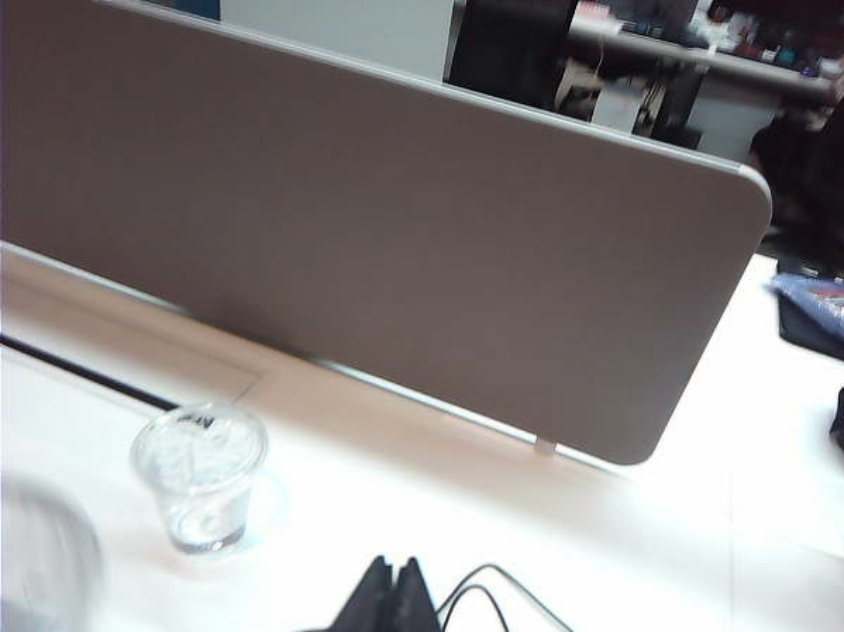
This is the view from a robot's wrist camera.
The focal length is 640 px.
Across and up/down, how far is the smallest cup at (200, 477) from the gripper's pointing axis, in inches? Left 7.2 in, down 9.8 in
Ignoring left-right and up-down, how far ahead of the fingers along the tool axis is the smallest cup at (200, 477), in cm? Approximately 27.6 cm
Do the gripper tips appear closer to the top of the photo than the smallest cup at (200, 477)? No
